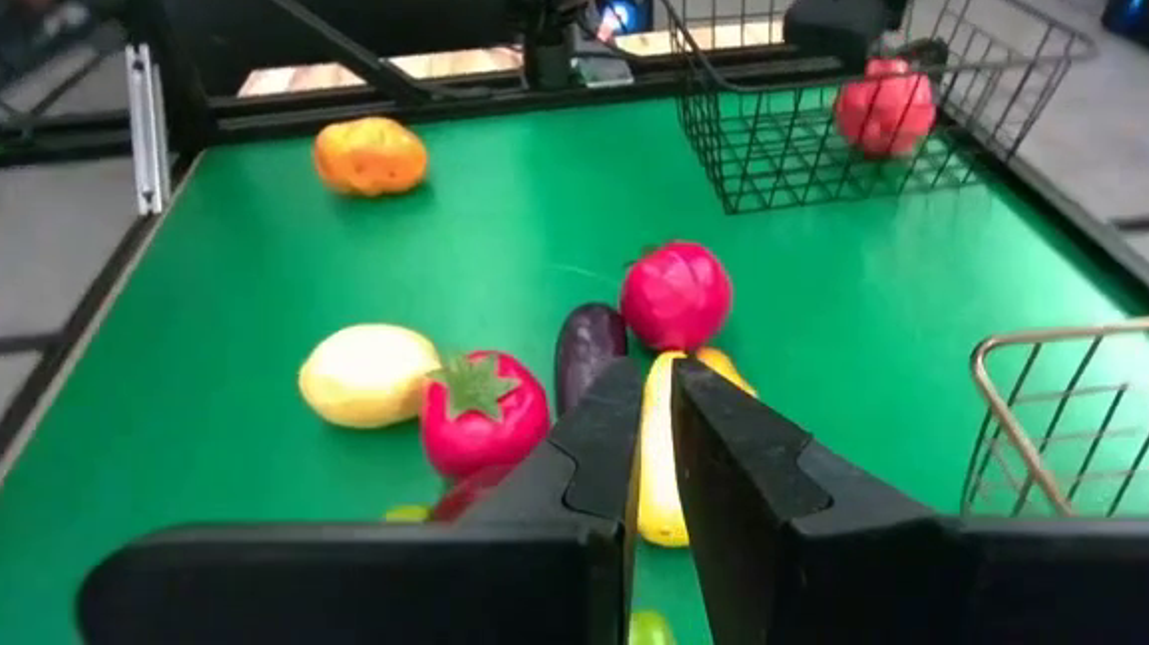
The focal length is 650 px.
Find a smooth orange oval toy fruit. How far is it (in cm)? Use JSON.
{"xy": [367, 154], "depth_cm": 53.1}
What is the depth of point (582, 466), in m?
0.068
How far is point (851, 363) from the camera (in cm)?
40.5
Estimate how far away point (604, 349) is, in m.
0.373
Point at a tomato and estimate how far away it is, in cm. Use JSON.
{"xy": [678, 287], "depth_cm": 37.7}
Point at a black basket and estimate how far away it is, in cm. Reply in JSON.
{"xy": [779, 158], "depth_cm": 59.2}
